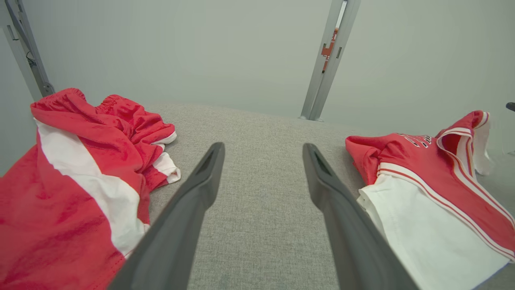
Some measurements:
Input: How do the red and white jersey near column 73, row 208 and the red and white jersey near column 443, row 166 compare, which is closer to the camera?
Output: red and white jersey near column 73, row 208
